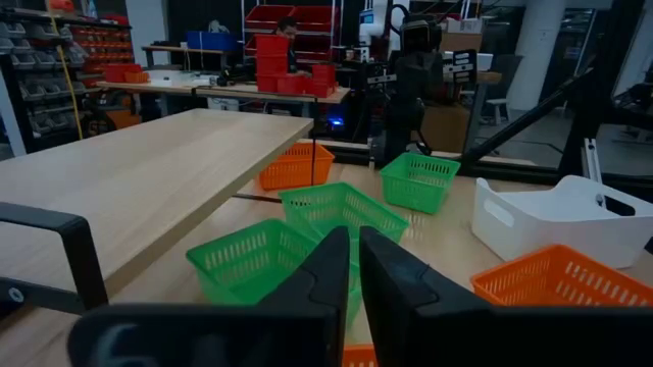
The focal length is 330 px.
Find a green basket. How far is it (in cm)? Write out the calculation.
Pixel: (422, 188)
Edge pixels: (380, 172), (448, 188)
Span in the image = sqrt((448 - 380)**2 + (188 - 172)**2) = 70 px
True span ~ 11.7 cm
Distance from the camera = focal length * true span / span in the image = 330 * 11.7 / 70 = 55.2 cm
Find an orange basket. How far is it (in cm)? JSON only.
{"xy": [554, 276], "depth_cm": 36.6}
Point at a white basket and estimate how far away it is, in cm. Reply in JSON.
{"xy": [524, 220], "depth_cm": 39.1}
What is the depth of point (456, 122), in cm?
245.1
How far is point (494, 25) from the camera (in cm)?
445.4
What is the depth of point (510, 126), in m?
0.697
